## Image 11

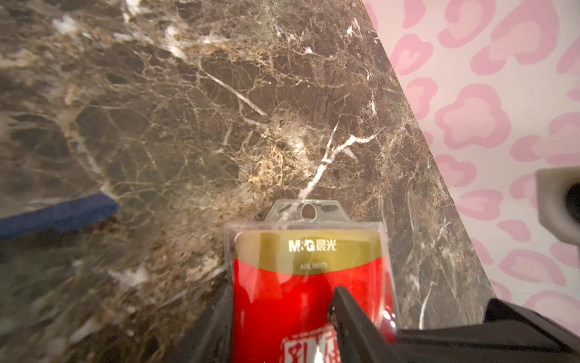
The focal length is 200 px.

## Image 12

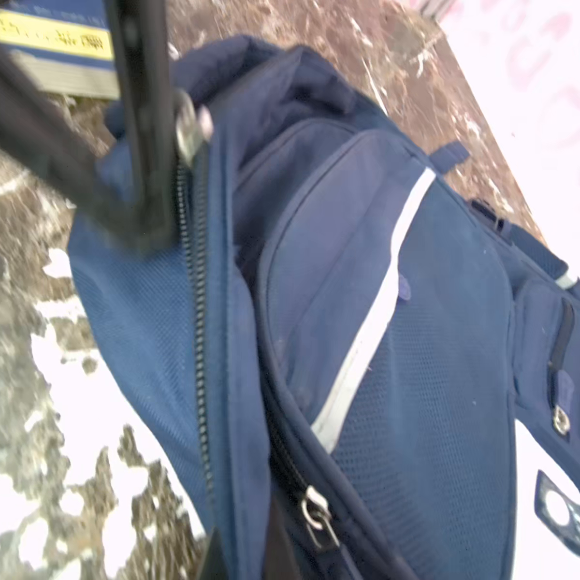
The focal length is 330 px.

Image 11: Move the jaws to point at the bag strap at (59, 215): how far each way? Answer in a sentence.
Translate 0.079 m to the left and 0.045 m up.

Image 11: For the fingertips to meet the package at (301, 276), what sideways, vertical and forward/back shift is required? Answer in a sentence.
It's 0.010 m to the right, 0.010 m up and 0.003 m forward.

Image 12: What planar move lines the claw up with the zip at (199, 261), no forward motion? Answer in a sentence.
Slide 0.010 m to the left and 0.056 m up.

